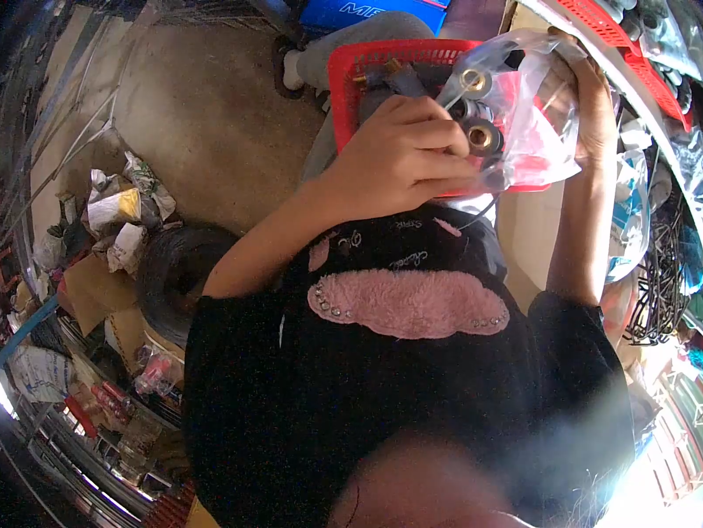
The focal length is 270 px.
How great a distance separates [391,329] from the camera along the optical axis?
19.8 cm

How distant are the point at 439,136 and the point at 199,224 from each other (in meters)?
1.144

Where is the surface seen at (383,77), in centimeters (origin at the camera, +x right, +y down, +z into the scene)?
(3.5, -23.1, 27.5)

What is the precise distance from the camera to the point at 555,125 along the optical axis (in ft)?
0.482

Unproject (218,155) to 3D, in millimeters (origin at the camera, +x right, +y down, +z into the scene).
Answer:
(-573, -457, 983)

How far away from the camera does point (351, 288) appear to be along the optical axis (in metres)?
0.220

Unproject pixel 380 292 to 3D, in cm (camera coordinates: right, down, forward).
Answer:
(2.3, 2.3, 21.8)

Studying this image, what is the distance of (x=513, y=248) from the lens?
30.88 inches

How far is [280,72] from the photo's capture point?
60.0 centimetres

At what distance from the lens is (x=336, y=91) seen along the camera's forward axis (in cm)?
27.4

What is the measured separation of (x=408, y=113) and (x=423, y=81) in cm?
15.1

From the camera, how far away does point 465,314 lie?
0.657ft

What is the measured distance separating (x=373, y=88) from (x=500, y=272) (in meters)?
0.319

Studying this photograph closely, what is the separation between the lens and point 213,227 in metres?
1.055

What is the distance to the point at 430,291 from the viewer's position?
8.45 inches
